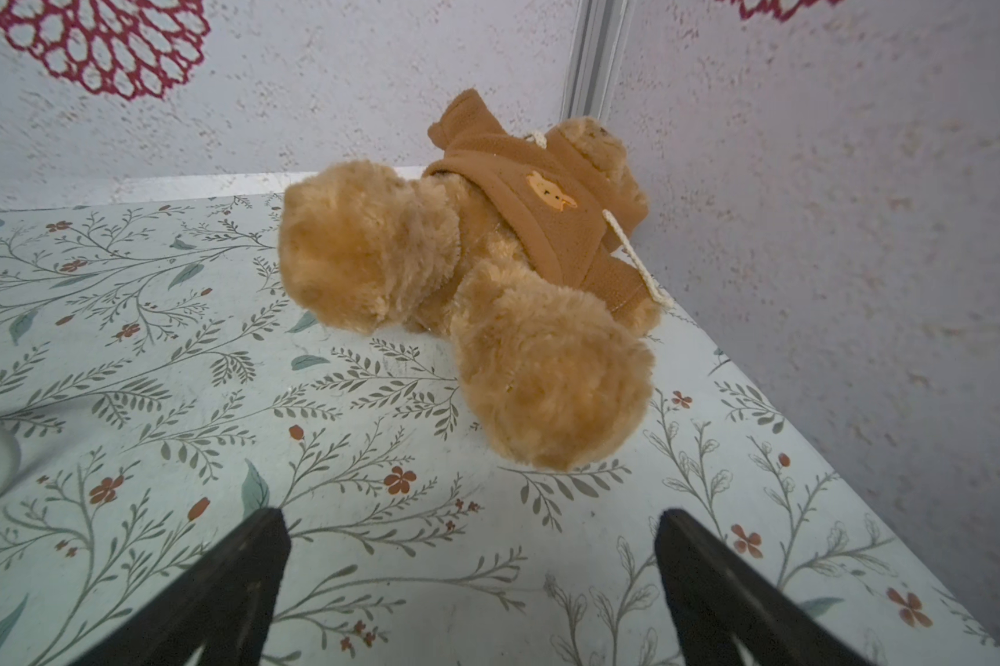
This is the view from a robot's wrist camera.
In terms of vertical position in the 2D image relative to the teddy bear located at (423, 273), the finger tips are further down.
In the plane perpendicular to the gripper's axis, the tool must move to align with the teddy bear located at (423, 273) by 1.0 inches to the left and 0.7 inches up.
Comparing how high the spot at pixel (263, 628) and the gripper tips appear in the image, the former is lower.
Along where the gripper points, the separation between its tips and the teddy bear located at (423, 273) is 4.5 inches.
